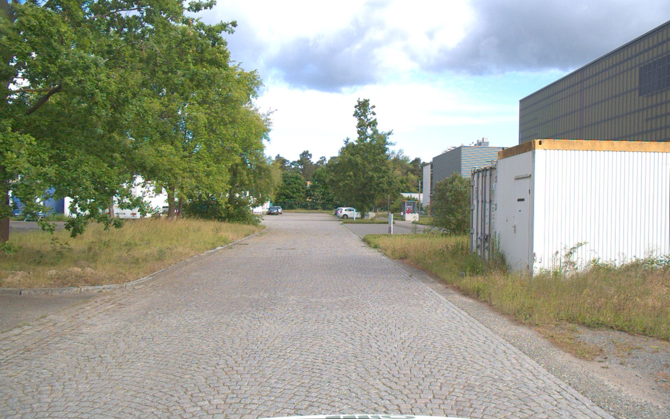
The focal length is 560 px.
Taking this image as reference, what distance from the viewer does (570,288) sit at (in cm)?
897

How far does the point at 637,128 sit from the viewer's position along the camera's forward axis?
30.5 metres

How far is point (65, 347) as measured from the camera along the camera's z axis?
657 cm

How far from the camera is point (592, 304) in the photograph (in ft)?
27.5

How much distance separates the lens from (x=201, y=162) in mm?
31841

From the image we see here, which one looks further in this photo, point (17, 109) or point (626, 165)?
point (17, 109)

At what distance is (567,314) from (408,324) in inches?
94.2

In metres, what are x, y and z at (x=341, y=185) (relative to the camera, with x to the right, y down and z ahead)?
(0.10, -2.27, 64.23)

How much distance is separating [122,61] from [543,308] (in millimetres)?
8773

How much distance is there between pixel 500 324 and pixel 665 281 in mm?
3014

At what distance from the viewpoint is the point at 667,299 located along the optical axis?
8.12 meters

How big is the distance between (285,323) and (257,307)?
1.33 meters

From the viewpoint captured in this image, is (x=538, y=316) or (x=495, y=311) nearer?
(x=538, y=316)

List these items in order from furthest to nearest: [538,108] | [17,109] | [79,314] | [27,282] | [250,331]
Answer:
[538,108] → [17,109] → [27,282] → [79,314] → [250,331]

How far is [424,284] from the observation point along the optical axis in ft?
39.7

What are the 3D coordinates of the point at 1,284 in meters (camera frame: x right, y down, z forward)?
(-6.18, 1.36, 10.29)

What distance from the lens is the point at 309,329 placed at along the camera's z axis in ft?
24.4

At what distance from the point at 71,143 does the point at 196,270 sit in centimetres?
492

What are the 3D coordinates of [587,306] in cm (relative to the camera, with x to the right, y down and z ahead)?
(369, 143, 842)

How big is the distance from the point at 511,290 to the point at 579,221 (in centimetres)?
304

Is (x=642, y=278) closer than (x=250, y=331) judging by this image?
No

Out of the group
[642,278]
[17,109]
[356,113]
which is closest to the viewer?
[642,278]

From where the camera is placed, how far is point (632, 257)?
11036 millimetres
